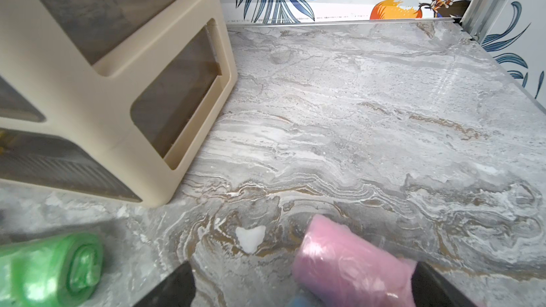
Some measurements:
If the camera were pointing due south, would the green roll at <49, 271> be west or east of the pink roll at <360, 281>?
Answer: east
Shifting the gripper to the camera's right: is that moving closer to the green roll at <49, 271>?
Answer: no
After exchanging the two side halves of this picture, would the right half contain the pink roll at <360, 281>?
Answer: no
